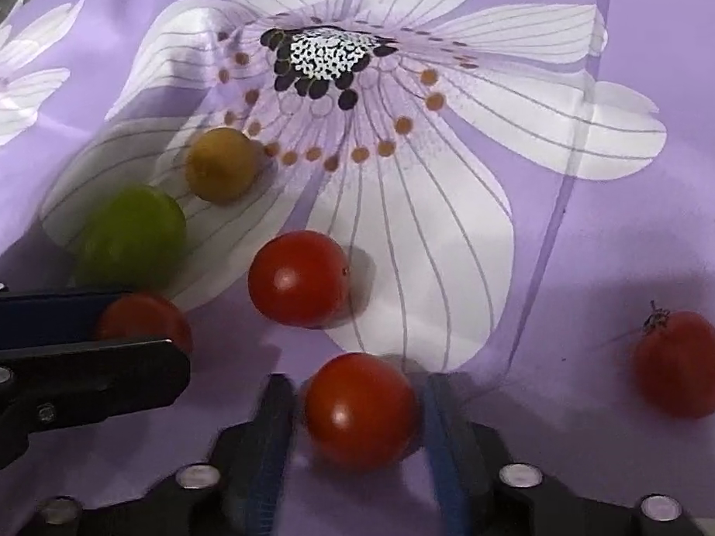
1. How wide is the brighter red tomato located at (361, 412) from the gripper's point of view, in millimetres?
I'd say 28mm.
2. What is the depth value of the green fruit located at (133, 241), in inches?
Maybe 5.4in.
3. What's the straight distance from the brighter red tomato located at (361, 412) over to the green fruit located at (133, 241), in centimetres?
It comes to 8.7cm.
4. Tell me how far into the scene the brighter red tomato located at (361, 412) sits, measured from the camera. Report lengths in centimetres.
That's 10.5cm.
